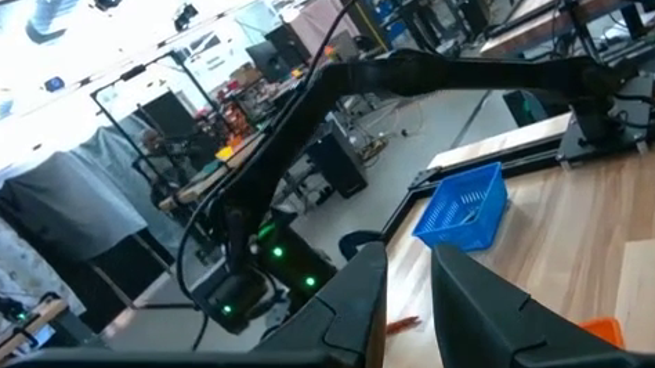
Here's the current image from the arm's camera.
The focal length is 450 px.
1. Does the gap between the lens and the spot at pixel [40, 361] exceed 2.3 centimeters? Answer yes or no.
yes
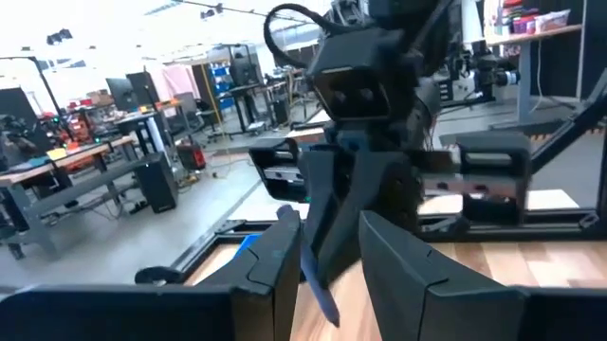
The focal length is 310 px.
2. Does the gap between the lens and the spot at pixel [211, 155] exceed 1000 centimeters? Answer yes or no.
no
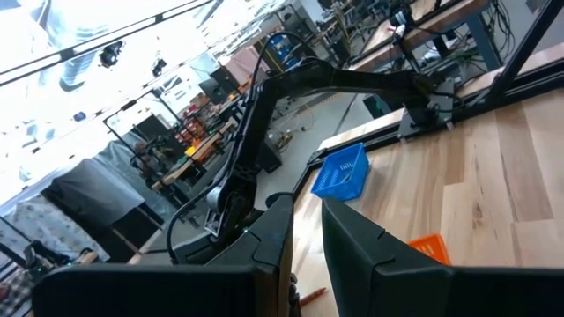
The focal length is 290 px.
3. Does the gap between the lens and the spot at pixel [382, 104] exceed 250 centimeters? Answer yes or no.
no
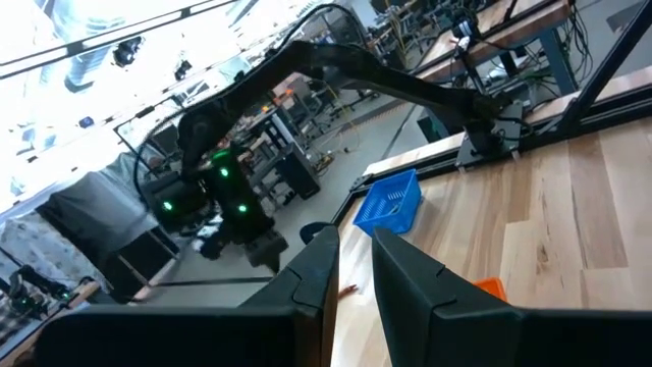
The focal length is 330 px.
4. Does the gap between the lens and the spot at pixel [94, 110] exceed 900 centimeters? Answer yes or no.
no
